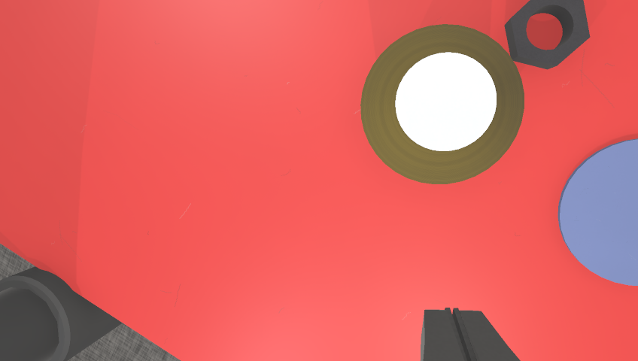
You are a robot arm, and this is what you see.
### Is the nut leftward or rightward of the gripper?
right

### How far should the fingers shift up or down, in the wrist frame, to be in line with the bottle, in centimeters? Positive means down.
-4.3

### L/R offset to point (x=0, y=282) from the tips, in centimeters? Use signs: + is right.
-31.4

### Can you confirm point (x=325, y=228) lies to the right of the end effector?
No

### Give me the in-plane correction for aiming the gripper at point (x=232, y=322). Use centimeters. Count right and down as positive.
-10.9, 17.2

